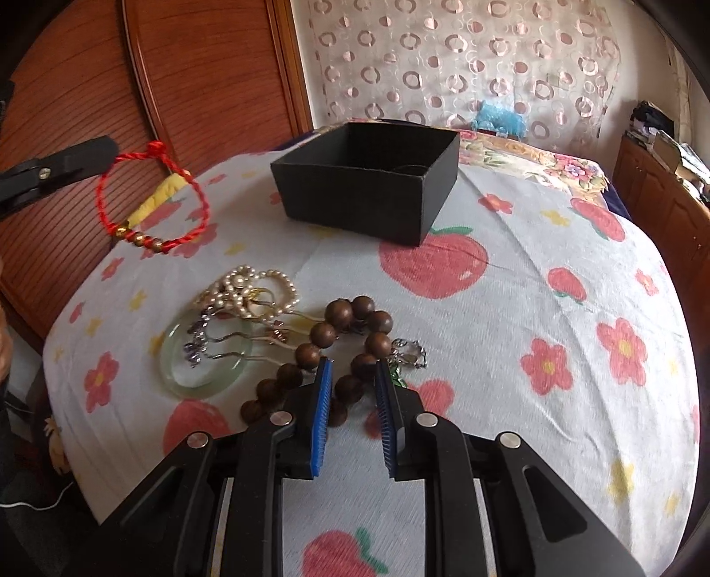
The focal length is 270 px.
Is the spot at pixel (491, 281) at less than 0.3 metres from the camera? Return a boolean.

True

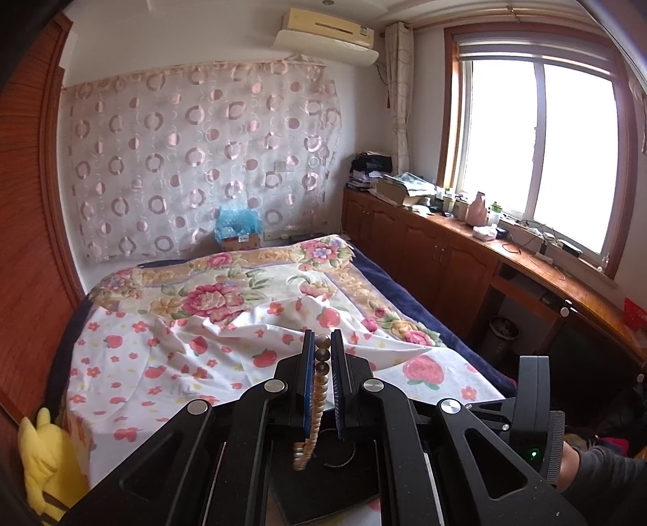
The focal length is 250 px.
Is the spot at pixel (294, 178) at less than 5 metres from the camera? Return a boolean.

True

